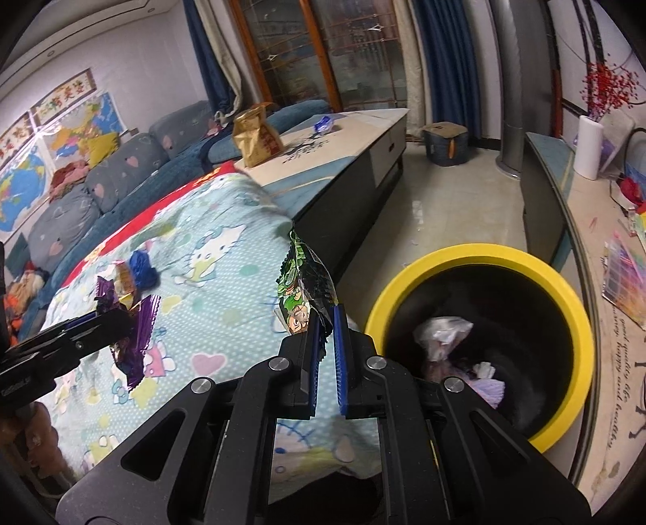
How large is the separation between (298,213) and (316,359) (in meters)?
0.570

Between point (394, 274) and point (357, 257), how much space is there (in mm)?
185

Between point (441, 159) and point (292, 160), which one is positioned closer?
point (292, 160)

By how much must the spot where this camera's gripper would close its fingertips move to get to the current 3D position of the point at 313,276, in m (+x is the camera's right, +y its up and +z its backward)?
(-0.006, 0.027, -0.001)

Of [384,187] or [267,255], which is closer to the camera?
[267,255]

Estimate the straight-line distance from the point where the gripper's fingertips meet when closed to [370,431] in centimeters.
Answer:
11.6

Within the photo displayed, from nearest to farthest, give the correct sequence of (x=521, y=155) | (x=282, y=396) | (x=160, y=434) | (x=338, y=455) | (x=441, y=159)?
(x=160, y=434), (x=282, y=396), (x=338, y=455), (x=521, y=155), (x=441, y=159)

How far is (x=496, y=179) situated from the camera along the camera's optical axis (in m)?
1.222

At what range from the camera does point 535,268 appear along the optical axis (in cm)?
22.6

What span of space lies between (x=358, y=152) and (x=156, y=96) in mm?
3033

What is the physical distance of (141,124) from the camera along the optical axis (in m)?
2.084

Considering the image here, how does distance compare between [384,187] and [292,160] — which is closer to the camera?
[292,160]

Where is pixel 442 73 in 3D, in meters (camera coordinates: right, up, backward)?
(0.833, 1.282, -1.229)

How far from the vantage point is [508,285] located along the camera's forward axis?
26.4 centimetres

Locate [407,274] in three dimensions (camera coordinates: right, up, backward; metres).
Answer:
(0.101, -0.021, -0.285)

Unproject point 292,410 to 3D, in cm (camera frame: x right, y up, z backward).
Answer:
(-0.9, -4.5, -6.4)

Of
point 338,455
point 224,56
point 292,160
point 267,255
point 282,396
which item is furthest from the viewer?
point 224,56

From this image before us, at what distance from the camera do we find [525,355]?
266 millimetres

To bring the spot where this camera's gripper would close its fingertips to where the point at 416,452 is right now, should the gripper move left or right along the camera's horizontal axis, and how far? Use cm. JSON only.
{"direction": "right", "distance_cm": 2.1}

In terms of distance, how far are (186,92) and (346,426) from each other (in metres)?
3.751

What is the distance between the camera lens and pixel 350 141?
0.953 meters

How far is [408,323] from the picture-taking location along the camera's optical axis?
30.7 centimetres

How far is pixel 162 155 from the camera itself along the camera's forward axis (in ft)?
7.143

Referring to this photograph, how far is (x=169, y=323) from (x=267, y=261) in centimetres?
14.0

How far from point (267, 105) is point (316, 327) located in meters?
2.616

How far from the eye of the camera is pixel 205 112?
2.451 metres

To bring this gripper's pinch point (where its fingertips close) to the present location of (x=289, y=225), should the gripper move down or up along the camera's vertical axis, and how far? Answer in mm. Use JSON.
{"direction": "up", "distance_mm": 86}
